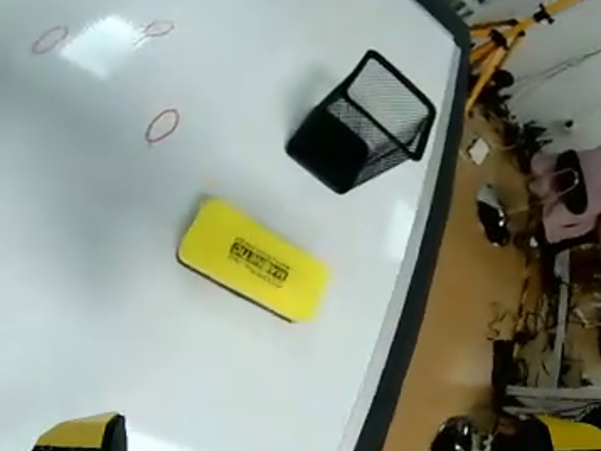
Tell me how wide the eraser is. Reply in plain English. It's about 5.4 centimetres across.
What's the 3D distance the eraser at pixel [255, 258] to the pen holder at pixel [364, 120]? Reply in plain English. 12.3 centimetres
